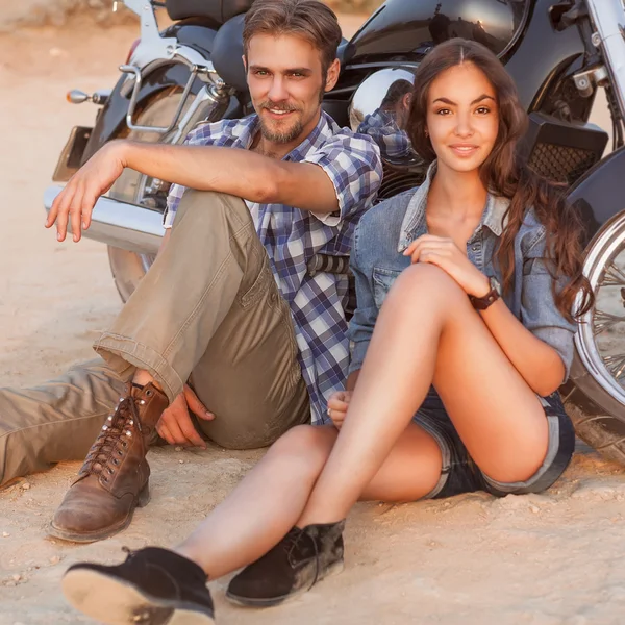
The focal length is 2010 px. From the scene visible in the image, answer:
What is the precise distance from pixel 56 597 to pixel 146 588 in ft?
2.35

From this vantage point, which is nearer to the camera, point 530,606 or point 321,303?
point 530,606

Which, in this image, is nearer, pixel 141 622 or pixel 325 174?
pixel 141 622

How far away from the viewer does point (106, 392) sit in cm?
514

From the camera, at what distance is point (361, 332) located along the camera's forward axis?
4434 millimetres

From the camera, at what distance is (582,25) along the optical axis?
5219 millimetres

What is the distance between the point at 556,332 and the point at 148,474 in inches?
40.7

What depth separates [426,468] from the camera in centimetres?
407

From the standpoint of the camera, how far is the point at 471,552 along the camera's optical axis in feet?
12.7

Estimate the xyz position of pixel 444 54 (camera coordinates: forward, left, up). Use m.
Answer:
(4.14, -0.27, 0.53)

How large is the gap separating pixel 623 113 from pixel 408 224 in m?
0.80

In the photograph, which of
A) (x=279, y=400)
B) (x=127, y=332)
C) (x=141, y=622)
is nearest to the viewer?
(x=141, y=622)

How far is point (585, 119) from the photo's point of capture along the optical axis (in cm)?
573

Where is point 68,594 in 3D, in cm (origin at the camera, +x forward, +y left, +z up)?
(308, 37, -43)

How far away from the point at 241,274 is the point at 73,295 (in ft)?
15.8

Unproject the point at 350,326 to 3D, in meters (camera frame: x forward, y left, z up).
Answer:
(4.51, -0.09, -0.03)

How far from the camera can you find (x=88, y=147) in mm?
7937

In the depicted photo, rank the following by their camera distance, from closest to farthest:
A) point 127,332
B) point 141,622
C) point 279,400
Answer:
point 141,622
point 127,332
point 279,400

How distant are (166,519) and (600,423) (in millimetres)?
1021

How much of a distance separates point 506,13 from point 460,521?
1902 millimetres

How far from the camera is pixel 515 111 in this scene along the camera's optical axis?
4.05m

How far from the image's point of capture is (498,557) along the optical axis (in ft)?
12.5

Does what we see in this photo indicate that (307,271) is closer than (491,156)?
No
